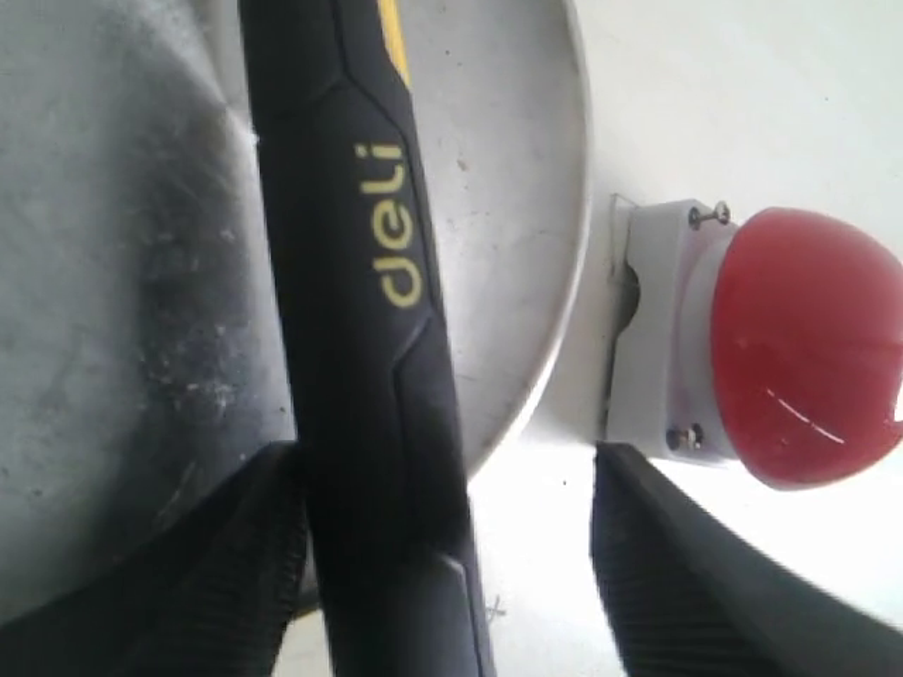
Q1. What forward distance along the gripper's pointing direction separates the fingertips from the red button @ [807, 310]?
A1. 3.2 in

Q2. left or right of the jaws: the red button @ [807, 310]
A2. right

